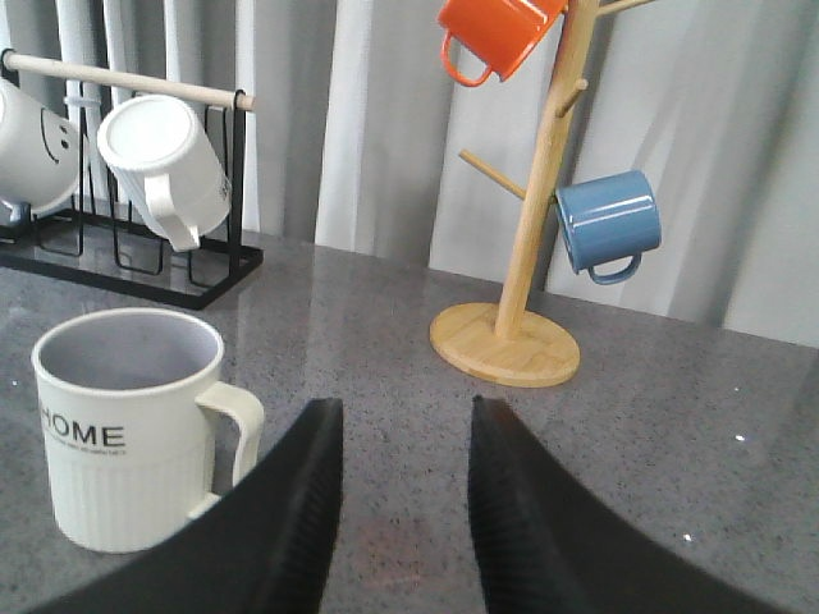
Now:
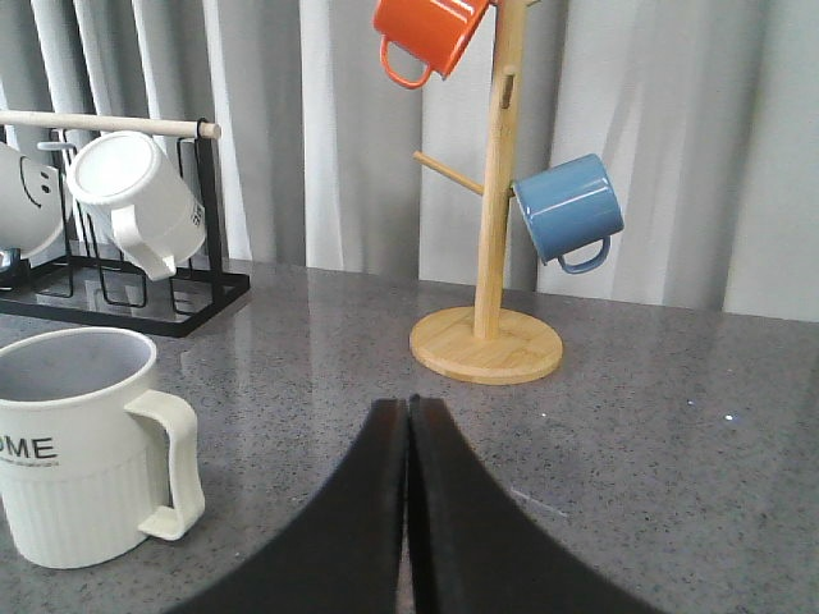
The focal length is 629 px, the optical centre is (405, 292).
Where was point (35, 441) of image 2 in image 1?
[105, 430]
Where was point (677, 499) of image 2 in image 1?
[701, 517]
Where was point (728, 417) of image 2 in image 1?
[739, 437]
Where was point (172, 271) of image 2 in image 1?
[196, 243]
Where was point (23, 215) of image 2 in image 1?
[40, 170]
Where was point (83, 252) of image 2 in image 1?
[88, 208]
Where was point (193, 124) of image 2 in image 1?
[230, 94]
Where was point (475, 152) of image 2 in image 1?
[504, 149]
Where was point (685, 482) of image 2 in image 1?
[706, 501]
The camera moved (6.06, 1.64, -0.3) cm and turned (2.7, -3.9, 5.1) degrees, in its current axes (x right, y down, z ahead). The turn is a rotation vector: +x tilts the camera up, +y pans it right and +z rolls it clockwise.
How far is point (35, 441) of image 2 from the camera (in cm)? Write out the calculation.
Same point in image 1: (105, 430)
Lens distortion: small
Corrected for the turn = (105, 430) rotated by (-2.7, 3.9, -5.1) degrees = (167, 481)
Disparity in x = 167 − 35 = 132 px
Pixels from centre = 167 − 405 = -238 px
Depth = (focal length × move right − pixels from centre × move ahead) / disparity = (629 × 6.06 − (-238) × (-0.3)) / 132 = (3811.74 − 71.4) / 132 = 3740.34 / 132 = 28.3 cm
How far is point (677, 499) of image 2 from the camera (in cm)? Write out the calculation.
Same point in image 1: (701, 517)
Lens distortion: small
Corrected for the turn = (701, 517) rotated by (-2.7, 3.9, -5.1) degrees = (783, 529)
Disparity in x = 783 − 677 = 106 px
Pixels from centre = 783 − 405 = 378 px
Depth = (focal length × move right − pixels from centre × move ahead) / disparity = (629 × 6.06 − 378 × (-0.3)) / 106 = (3811.74 − (-113.4)) / 106 = 3925.14 / 106 = 37.0 cm
